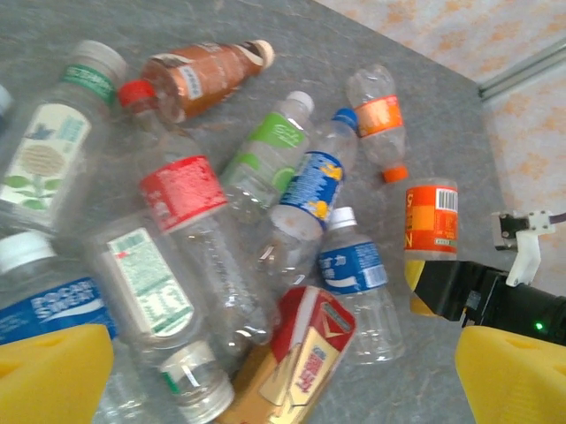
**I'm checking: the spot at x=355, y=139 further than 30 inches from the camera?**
no

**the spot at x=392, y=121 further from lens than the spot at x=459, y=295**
yes

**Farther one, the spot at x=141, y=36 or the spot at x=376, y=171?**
the spot at x=376, y=171

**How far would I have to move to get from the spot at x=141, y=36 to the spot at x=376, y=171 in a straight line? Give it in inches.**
13.1 inches

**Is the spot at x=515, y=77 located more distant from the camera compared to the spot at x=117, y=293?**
yes

